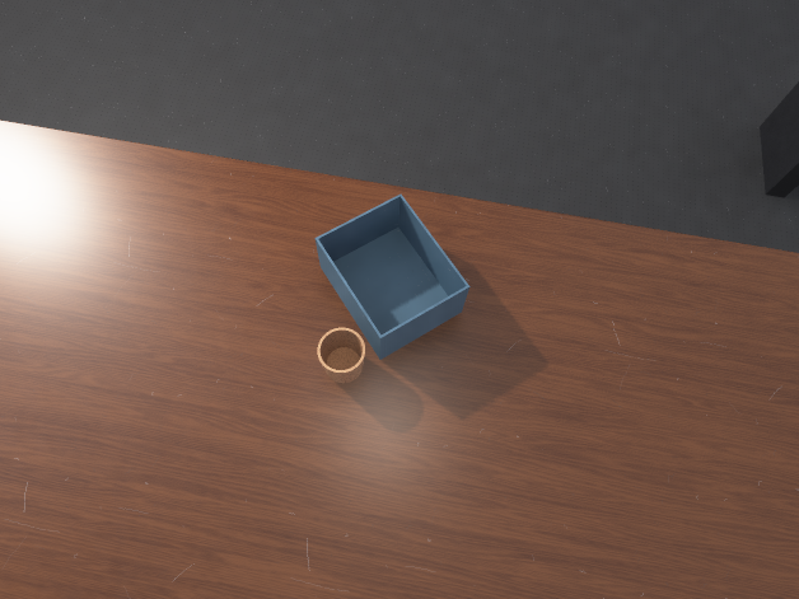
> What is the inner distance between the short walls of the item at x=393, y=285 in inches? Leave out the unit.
5.5
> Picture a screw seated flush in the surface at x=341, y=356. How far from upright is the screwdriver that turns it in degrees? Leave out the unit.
1
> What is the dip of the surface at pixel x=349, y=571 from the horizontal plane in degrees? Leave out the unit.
0
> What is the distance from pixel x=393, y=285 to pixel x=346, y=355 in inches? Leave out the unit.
4.3
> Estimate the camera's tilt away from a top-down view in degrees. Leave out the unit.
24
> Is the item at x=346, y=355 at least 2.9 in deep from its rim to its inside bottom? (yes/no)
no
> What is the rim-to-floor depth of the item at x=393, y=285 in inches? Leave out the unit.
2.8
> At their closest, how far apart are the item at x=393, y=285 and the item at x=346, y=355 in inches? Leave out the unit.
0.5
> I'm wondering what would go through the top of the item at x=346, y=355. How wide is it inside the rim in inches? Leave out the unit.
1.9
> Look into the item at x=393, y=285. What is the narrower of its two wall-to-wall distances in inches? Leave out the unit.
4.5
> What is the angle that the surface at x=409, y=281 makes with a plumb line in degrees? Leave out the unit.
90
